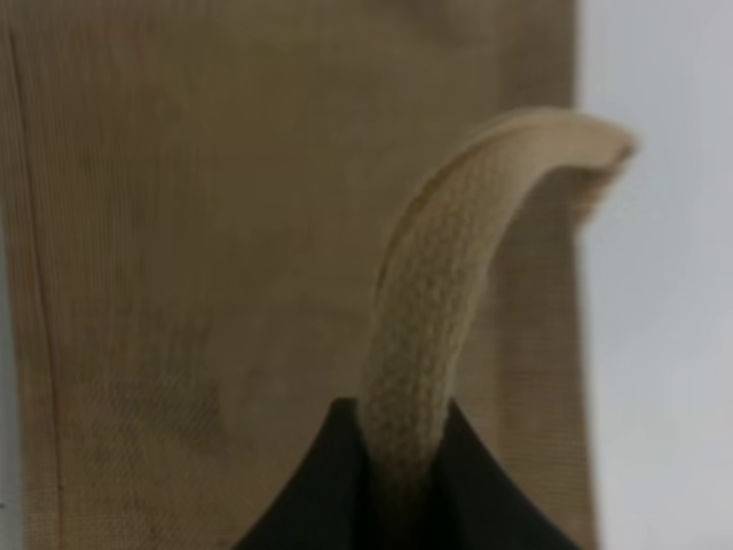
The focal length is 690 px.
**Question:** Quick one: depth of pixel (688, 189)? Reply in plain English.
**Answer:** It's about 336 mm away.

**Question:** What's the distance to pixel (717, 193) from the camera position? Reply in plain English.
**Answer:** Estimated at 339 mm.

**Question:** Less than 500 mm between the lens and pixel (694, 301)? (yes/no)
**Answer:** yes

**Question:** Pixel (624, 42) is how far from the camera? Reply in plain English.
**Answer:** Roughly 326 mm from the viewpoint.

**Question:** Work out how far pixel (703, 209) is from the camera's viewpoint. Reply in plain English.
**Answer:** Looks like 338 mm.

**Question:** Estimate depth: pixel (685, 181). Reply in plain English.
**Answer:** It's roughly 336 mm from the lens.

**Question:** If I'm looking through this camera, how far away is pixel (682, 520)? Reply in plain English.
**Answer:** I'd say 338 mm.

